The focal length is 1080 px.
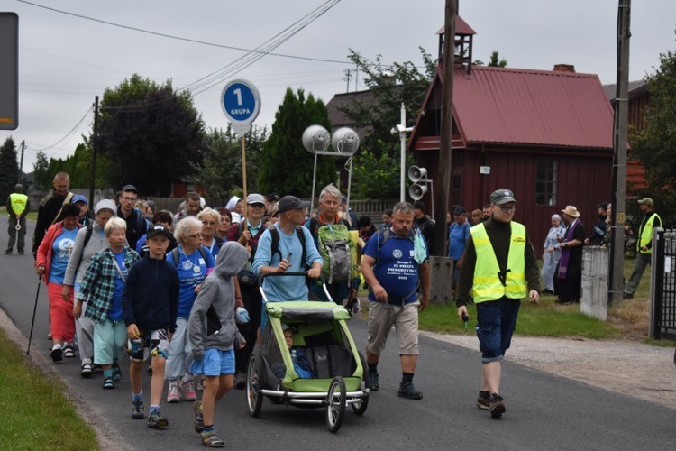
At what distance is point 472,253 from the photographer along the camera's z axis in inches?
390

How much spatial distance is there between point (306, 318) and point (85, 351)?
331cm

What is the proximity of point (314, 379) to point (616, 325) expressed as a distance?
30.4 ft

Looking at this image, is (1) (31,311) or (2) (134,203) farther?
(1) (31,311)

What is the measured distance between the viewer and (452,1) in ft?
64.3

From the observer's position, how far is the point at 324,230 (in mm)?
10633

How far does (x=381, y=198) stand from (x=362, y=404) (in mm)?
32510

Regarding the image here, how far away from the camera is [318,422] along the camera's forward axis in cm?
927

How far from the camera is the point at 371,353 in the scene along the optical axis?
10633mm

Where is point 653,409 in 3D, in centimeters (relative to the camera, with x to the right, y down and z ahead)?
(300, 174, 1030)

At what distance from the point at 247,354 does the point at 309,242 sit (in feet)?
4.84

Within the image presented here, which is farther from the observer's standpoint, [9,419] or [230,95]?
[230,95]

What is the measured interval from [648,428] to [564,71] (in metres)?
31.6

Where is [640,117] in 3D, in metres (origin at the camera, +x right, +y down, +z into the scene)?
(14.08, -5.02, 50.50)

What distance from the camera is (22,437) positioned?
25.1ft

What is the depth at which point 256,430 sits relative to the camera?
8.84 metres

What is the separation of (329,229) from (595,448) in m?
3.50

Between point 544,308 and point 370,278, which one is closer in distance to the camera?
point 370,278

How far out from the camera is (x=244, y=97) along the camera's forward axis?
12.7 metres

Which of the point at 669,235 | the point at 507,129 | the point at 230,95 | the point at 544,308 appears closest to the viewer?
the point at 230,95

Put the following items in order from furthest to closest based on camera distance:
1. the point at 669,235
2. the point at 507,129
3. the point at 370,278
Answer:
the point at 507,129 > the point at 669,235 > the point at 370,278

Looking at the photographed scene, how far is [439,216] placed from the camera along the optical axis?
20.2 m

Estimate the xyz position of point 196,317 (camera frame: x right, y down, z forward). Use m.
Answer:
(-1.08, 0.71, 8.31)
